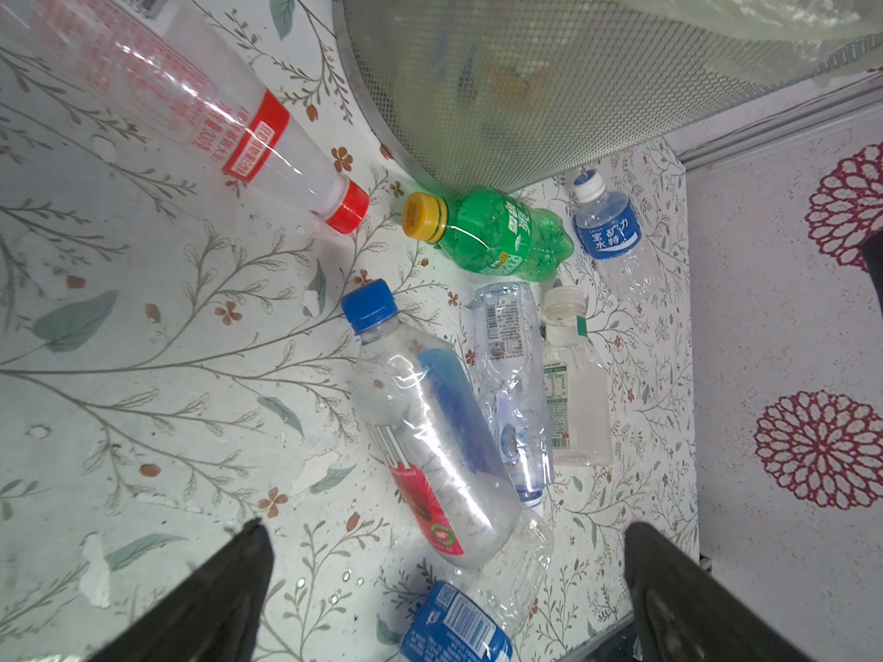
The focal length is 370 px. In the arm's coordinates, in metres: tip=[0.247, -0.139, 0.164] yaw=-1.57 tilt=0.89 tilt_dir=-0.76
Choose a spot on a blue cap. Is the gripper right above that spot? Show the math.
Blue cap: pixel (370, 302)
Spot straight below the gripper: (276, 453)
Error right in the picture ≈ 0.034 m
Error up in the picture ≈ 0.081 m
Picture right, in the arm's axes = (cos(yaw), sin(yaw)) = (cos(-1.57), sin(-1.57)) = (0.001, -1.000)
Picture up, in the arm's axes = (-sin(yaw), cos(yaw)) = (1.000, 0.001)
Move = error right × picture right + error up × picture up = 0.034 × (0.001, -1.000) + 0.081 × (1.000, 0.001) = (0.081, -0.034) m
New position = tip + move = (0.247, -0.139) + (0.081, -0.034) = (0.328, -0.173) m
Distance to move = √(0.081² + (-0.034)²) = 0.088 m
Lined up (within 0.02 m)? 0.088 ≥ 0.02, so no
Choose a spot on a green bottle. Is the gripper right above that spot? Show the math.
Green bottle: pixel (501, 237)
Spot straight below the gripper: (276, 453)
Error right in the picture ≈ 0.132 m
Error up in the picture ≈ 0.138 m
Picture right, in the arm's axes = (cos(yaw), sin(yaw)) = (cos(-1.57), sin(-1.57)) = (0.001, -1.000)
Picture up, in the arm's axes = (-sin(yaw), cos(yaw)) = (1.000, 0.001)
Move = error right × picture right + error up × picture up = 0.132 × (0.001, -1.000) + 0.138 × (1.000, 0.001) = (0.138, -0.132) m
New position = tip + move = (0.247, -0.139) + (0.138, -0.132) = (0.385, -0.271) m
Distance to move = √(0.138² + (-0.132)²) = 0.191 m
Lined up (within 0.02 m)? 0.191 ≥ 0.02, so no
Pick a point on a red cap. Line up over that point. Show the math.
Red cap: pixel (345, 221)
Spot straight below the gripper: (276, 453)
Error right in the picture ≈ 0.025 m
Error up in the picture ≈ 0.130 m
Picture right, in the arm's axes = (cos(yaw), sin(yaw)) = (cos(-1.57), sin(-1.57)) = (0.001, -1.000)
Picture up, in the arm's axes = (-sin(yaw), cos(yaw)) = (1.000, 0.001)
Move = error right × picture right + error up × picture up = 0.025 × (0.001, -1.000) + 0.130 × (1.000, 0.001) = (0.130, -0.025) m
New position = tip + move = (0.247, -0.139) + (0.130, -0.025) = (0.377, -0.164) m
Distance to move = √(0.130² + (-0.025)²) = 0.132 m
Lined up before the move (within 0.02 m)? 0.132 ≥ 0.02, so no
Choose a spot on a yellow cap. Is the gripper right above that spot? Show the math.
Yellow cap: pixel (426, 207)
Spot straight below the gripper: (276, 453)
Error right in the picture ≈ 0.073 m
Error up in the picture ≈ 0.147 m
Picture right, in the arm's axes = (cos(yaw), sin(yaw)) = (cos(-1.57), sin(-1.57)) = (0.001, -1.000)
Picture up, in the arm's axes = (-sin(yaw), cos(yaw)) = (1.000, 0.001)
Move = error right × picture right + error up × picture up = 0.073 × (0.001, -1.000) + 0.147 × (1.000, 0.001) = (0.147, -0.073) m
New position = tip + move = (0.247, -0.139) + (0.147, -0.073) = (0.394, -0.212) m
Distance to move = √(0.147² + (-0.073)²) = 0.164 m
Lined up (within 0.02 m)? 0.164 ≥ 0.02, so no
